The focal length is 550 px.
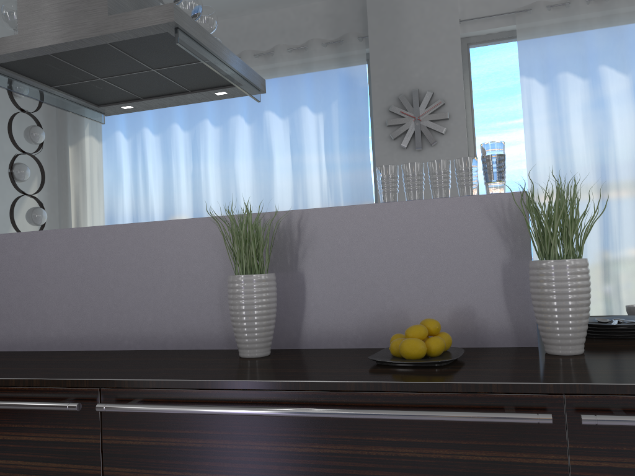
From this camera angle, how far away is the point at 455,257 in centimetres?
163

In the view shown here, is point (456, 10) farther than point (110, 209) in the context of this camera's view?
No

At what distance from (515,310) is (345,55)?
369 cm

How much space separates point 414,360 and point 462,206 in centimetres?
52

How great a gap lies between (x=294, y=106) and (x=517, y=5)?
202cm

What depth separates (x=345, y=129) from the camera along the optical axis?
15.7 ft

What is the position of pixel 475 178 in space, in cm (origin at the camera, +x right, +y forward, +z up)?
(48, 165, 18)

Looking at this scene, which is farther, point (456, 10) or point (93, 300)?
point (456, 10)

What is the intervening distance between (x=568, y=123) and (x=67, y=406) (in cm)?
414

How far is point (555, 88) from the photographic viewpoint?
433 centimetres

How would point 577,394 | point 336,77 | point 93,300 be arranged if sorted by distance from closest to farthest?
point 577,394, point 93,300, point 336,77

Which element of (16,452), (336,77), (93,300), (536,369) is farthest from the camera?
(336,77)

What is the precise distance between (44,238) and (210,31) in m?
1.19

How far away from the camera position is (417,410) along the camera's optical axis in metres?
1.15

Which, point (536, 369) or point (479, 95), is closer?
point (536, 369)

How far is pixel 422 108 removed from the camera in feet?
14.7

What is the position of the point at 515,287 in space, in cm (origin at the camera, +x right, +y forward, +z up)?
(57, 158, -14)

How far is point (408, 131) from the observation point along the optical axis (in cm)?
450

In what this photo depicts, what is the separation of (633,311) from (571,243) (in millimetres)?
699

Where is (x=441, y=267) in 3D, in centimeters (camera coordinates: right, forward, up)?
(37, 164, -9)

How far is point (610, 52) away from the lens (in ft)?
13.9

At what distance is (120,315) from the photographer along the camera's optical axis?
1945 mm

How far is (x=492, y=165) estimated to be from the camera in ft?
5.35
